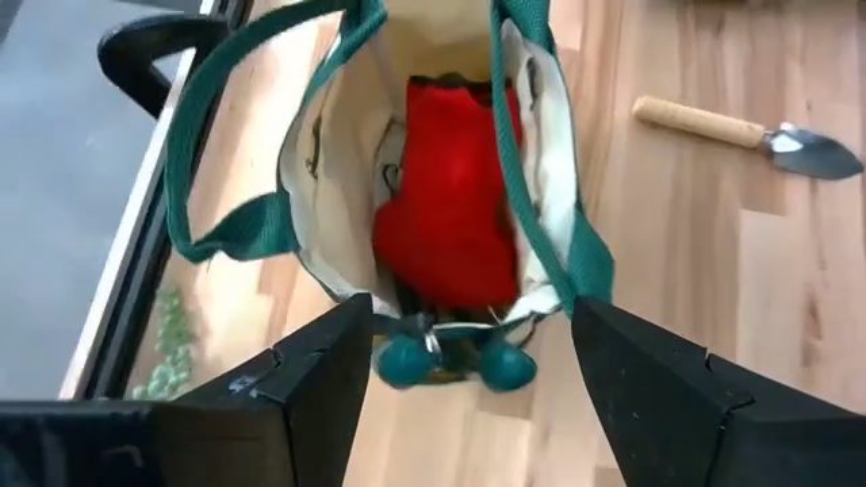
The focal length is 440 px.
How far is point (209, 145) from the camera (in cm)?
33.5
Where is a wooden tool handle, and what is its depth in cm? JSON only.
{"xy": [701, 122], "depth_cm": 32.4}
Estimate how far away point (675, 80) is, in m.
0.347
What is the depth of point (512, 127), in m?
0.192
